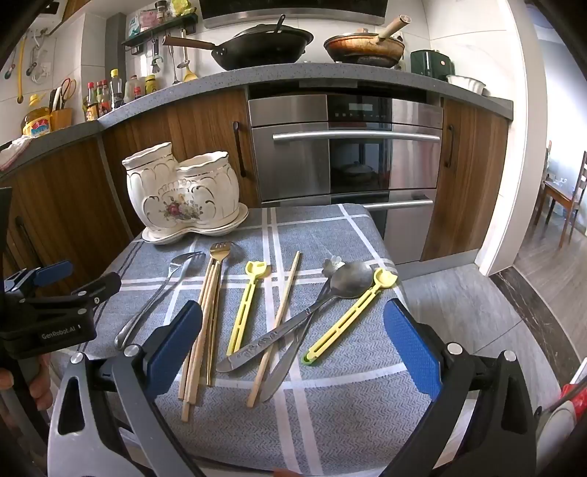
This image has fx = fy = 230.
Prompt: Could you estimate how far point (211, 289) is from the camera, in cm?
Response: 23.7 cm.

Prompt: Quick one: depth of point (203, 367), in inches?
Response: 6.2 in.

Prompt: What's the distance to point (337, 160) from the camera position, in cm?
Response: 58.7 cm.

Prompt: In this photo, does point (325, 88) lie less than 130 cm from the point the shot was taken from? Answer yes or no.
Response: Yes.

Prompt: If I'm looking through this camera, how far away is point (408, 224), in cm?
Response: 71.0 cm.

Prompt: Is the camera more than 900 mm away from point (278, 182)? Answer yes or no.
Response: No.

